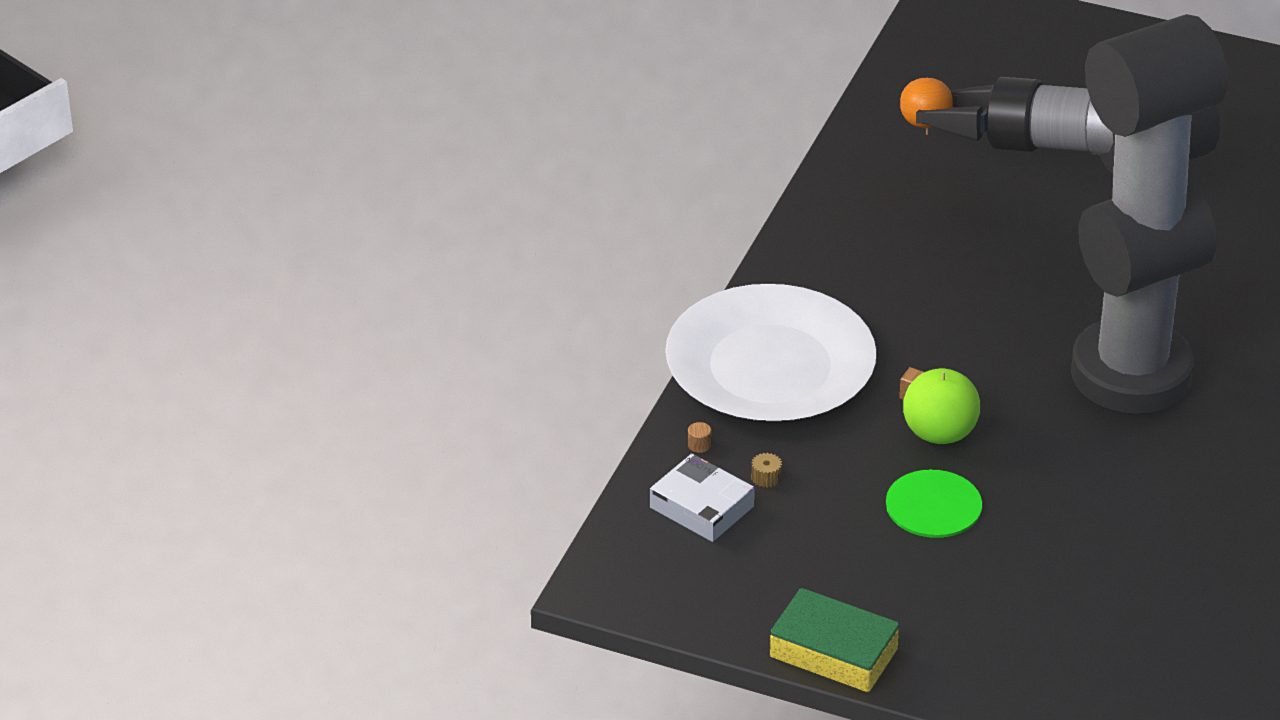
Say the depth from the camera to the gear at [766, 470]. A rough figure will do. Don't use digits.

twelve feet

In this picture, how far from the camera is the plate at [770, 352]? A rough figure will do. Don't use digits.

thirteen feet

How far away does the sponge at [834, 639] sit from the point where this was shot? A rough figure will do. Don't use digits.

twelve feet

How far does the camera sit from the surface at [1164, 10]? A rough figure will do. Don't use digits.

eighteen feet

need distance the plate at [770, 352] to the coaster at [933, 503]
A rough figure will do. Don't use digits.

one foot

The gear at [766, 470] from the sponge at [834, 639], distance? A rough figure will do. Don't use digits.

one foot

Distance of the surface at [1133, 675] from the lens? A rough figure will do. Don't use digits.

twelve feet

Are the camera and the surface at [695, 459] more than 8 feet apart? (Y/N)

Y

